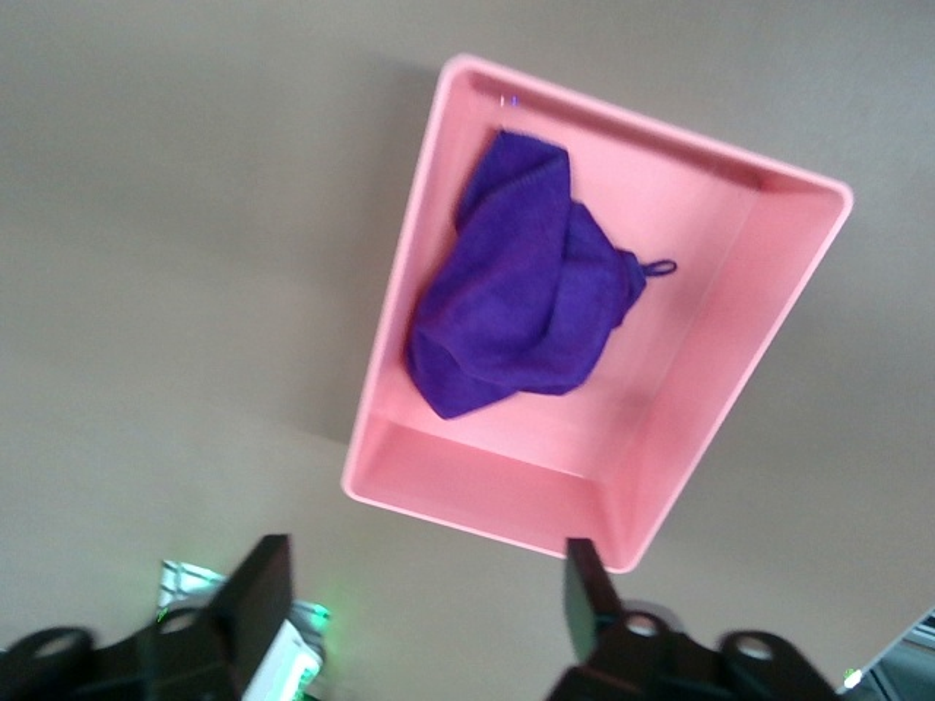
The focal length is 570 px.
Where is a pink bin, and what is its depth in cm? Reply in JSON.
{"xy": [533, 470], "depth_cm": 52.9}
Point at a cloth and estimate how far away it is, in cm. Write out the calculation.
Pixel: (517, 314)
Endpoints: (427, 399), (583, 204)
Size in the image = √((583 - 427)² + (399 - 204)²) = 250 px
Physical size ≈ 20.4 cm
Distance = focal length · physical size / size in the image = 570 · 20.4 / 250 = 46.5 cm
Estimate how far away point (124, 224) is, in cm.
46.3
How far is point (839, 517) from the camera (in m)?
0.54
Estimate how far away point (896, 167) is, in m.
0.40
